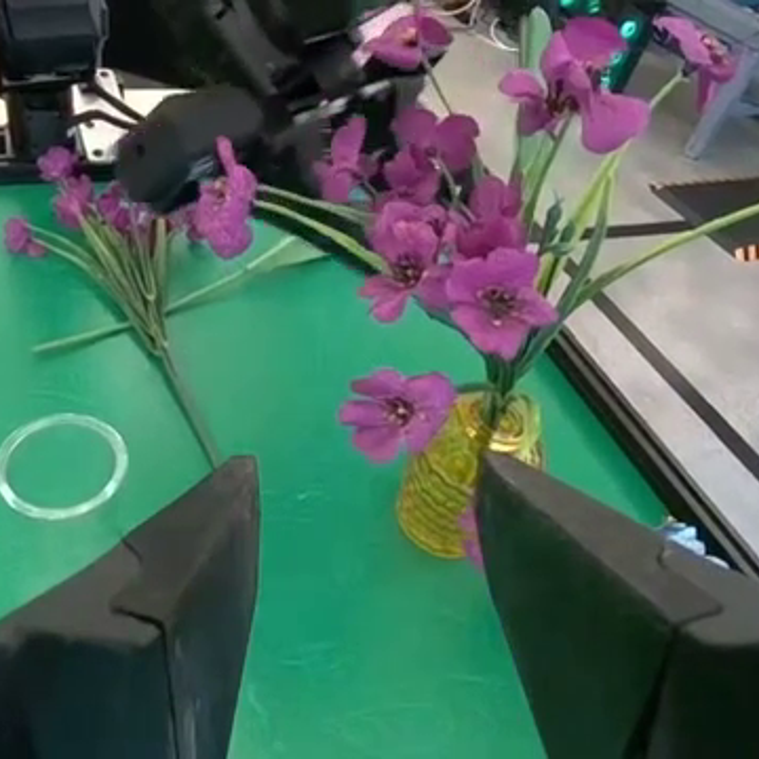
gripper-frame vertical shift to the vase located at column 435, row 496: down by 5.5 inches
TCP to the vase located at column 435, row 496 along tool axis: 9.2 inches
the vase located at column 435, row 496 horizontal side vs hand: right
